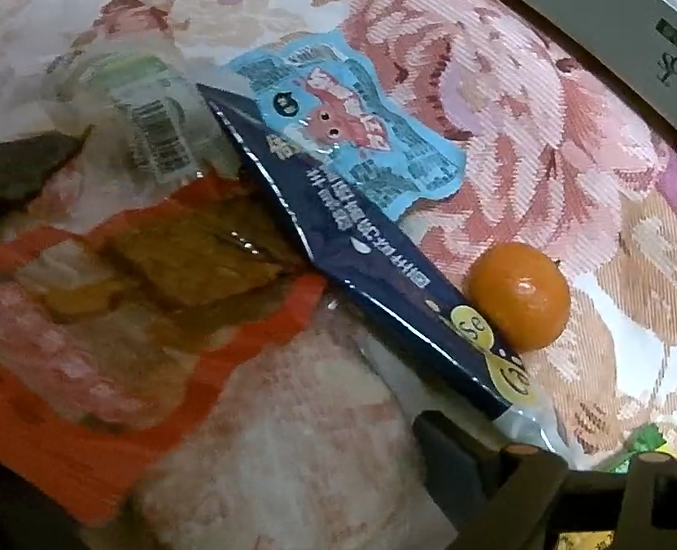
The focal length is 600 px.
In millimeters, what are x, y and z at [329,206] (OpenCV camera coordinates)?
(-3, -21, 182)

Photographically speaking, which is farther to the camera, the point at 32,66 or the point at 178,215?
the point at 32,66

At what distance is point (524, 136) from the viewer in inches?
8.49

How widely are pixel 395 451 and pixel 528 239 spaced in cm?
11.5

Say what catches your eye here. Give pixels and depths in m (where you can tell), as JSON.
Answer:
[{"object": "light blue packet", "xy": [343, 125], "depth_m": 0.210}, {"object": "grey tray", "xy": [627, 19], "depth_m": 0.187}, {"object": "orange packet", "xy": [98, 328], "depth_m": 0.137}, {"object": "round rice cracker", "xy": [270, 482], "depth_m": 0.120}, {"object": "mandarin", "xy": [519, 295], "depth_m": 0.180}, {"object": "barcode-labelled clear wrapper", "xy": [151, 112]}]

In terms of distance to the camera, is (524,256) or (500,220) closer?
(524,256)

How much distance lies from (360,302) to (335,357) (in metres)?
0.02

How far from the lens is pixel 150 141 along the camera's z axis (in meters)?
0.18

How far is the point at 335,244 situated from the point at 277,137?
4.5cm

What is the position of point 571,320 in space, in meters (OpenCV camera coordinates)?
(0.085, 0.016, 0.206)

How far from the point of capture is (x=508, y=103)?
216 millimetres

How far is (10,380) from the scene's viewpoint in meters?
0.12

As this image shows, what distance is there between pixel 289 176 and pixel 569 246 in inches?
4.15

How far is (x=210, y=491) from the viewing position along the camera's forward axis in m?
0.12

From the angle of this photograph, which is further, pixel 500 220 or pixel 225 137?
pixel 500 220

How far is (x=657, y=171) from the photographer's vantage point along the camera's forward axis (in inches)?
7.68

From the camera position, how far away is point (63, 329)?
136 millimetres

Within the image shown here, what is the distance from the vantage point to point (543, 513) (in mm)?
76
